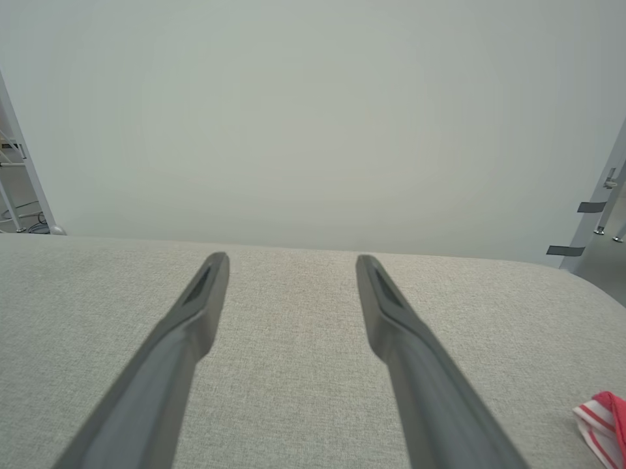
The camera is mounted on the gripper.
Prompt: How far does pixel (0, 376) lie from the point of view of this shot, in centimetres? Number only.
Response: 23.9

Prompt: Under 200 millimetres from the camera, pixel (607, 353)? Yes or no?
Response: no

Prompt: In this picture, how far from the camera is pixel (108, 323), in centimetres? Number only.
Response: 30.0

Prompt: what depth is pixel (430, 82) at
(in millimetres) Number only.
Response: 542

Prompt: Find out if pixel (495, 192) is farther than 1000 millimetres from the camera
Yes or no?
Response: no

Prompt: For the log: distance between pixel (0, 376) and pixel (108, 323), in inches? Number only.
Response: 3.7

